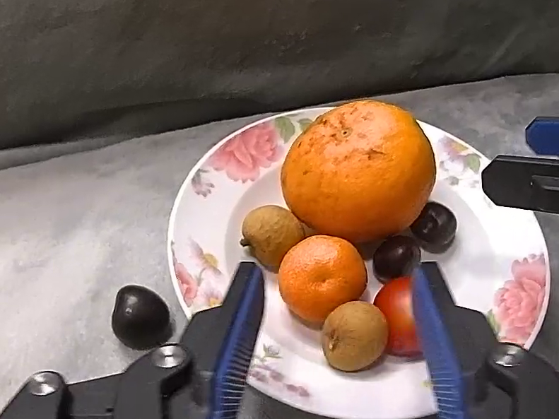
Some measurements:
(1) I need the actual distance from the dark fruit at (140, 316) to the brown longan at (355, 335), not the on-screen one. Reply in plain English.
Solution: Best guess: 9 cm.
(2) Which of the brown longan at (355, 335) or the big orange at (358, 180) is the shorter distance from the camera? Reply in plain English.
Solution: Going with the brown longan.
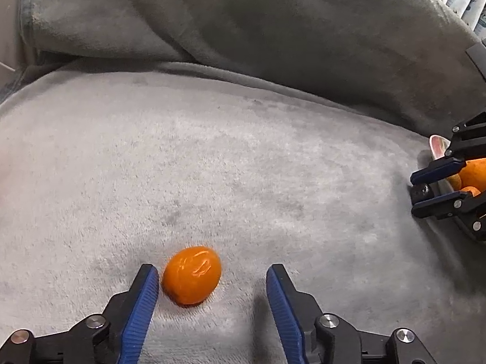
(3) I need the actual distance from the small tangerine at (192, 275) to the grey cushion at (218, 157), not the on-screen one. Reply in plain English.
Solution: Best guess: 9 cm.
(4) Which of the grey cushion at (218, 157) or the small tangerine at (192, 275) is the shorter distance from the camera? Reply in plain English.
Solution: Going with the small tangerine.
